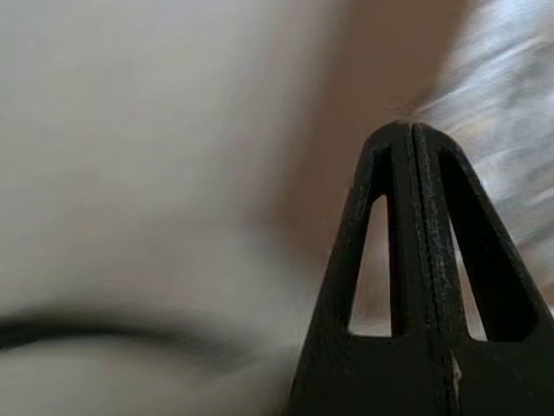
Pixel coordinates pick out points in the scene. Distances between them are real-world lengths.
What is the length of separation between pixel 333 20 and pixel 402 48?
8.5 centimetres

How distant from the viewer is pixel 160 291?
1.656 feet

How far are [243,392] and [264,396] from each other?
0.082 feet

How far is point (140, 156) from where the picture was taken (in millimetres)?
450

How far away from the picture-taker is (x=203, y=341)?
546 mm

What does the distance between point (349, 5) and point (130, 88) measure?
0.498 feet

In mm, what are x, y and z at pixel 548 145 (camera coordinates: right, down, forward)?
(184, -42, 418)

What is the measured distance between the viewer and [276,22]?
448mm

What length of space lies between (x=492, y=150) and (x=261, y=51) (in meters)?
0.176

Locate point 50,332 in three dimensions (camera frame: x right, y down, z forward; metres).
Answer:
(-0.147, 0.081, 0.448)

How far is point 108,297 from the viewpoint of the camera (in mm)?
485

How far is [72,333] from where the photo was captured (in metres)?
0.459

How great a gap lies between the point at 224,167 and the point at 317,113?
0.085 metres

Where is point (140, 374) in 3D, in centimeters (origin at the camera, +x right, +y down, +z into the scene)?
(-10.5, 13.0, 52.9)

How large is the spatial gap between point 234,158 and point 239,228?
61 millimetres

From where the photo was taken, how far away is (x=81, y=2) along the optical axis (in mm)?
388

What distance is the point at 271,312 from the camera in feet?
1.865

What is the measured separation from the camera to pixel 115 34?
0.405 m
